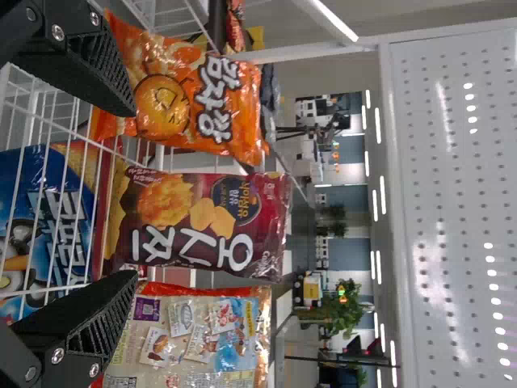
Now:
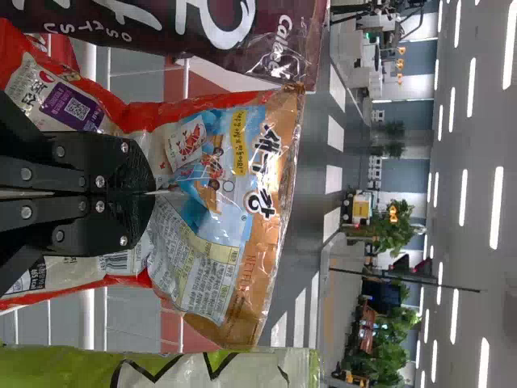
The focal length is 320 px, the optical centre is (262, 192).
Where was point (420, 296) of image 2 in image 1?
[377, 380]
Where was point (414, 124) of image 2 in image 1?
[353, 206]
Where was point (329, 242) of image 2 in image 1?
[283, 328]
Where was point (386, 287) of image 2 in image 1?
[343, 372]
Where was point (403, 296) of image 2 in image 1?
[360, 381]
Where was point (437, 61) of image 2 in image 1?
[366, 152]
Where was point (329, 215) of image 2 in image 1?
[281, 299]
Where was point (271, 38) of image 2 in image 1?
[260, 261]
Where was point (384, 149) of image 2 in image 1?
[328, 230]
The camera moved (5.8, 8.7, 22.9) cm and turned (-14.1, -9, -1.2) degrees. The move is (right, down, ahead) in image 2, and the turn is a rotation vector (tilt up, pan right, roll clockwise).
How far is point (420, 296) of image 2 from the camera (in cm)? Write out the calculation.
Match in image 1: (377, 380)
Lens distortion: small
With the camera's turn undone = (377, 380) rotated by (14.1, 9, 1.2) degrees = (418, 297)
Parallax in x = 418 - 420 = -2 px, too small to triangulate
Depth by eye ≈ 791.8 cm
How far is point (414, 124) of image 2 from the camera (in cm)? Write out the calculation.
Match in image 1: (353, 206)
Lens distortion: small
With the camera's turn undone = (353, 206) rotated by (14.1, 9, 1.2) degrees = (414, 127)
Parallax in y = 127 - 124 = 3 px, too small to triangulate
Depth by eye ≈ 736.0 cm
